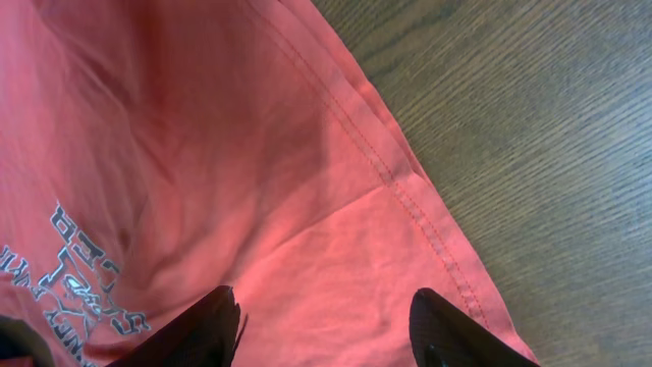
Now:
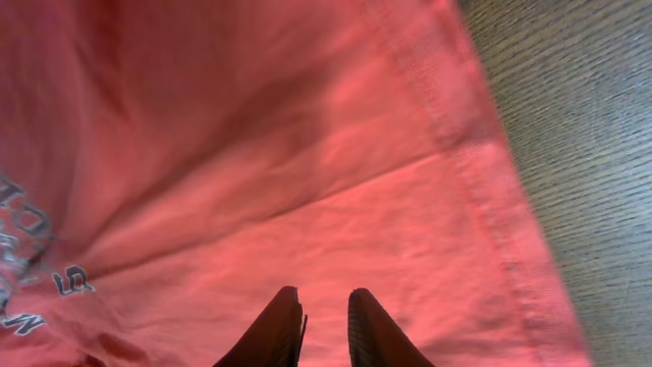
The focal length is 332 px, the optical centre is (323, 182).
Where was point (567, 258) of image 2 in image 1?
[488, 255]
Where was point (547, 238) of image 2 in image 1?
[470, 240]
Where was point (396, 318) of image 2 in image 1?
[379, 321]
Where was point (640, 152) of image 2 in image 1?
[509, 171]
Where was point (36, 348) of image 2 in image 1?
out of view
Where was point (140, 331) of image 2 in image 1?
hidden
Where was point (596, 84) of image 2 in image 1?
[468, 129]
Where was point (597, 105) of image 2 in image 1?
[473, 143]
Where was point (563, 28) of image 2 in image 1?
[439, 97]
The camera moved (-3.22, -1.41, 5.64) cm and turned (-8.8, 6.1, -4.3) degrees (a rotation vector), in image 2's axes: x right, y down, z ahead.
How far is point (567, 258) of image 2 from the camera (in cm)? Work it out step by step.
Same point in image 1: (488, 255)
Lens distortion: small
Corrected for the turn = (488, 255) rotated by (8.8, -6.1, 4.3) degrees = (439, 211)
Shift in x = 439 - 567 = -128 px
Pixels from centre = 439 - 323 = 116 px
Depth = (focal length * move right - pixels from centre * move ahead) / shift = (332 * (-3.22) - 116 * 5.64) / (-128) = (-1069.04 - 654.24) / (-128) = -1723.28 / (-128) = 13.5 cm
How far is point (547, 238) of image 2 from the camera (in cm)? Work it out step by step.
Same point in image 1: (470, 240)
Lens distortion: small
Corrected for the turn = (470, 240) rotated by (8.8, -6.1, 4.3) degrees = (425, 196)
Shift in x = 425 - 547 = -122 px
Pixels from centre = 425 - 323 = 102 px
Depth = (focal length * move right - pixels from centre * move ahead) / shift = (332 * (-3.22) - 102 * 5.64) / (-122) = (-1069.04 - 575.28) / (-122) = -1644.32 / (-122) = 13.5 cm
